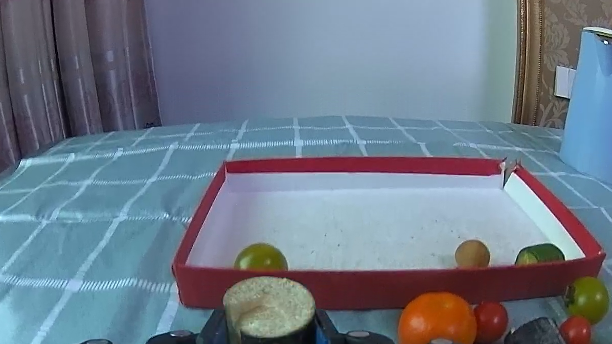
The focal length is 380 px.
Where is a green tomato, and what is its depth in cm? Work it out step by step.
Position in the image: (261, 257)
Edges: (237, 255), (285, 257)
Size in pixels = sqrt((285 - 237)^2 + (257 - 255)^2) = 48 px
True size ≈ 3.0 cm
Depth = focal length * true size / size in pixels = 380 * 3.0 / 48 = 23.8 cm
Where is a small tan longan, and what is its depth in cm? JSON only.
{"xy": [473, 254], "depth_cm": 23.8}
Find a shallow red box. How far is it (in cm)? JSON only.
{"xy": [385, 295], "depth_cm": 21.7}
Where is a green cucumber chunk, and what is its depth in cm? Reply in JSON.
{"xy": [539, 254], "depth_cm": 21.3}
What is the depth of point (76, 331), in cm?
21.6
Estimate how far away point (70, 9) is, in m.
0.802
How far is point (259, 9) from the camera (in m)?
1.060
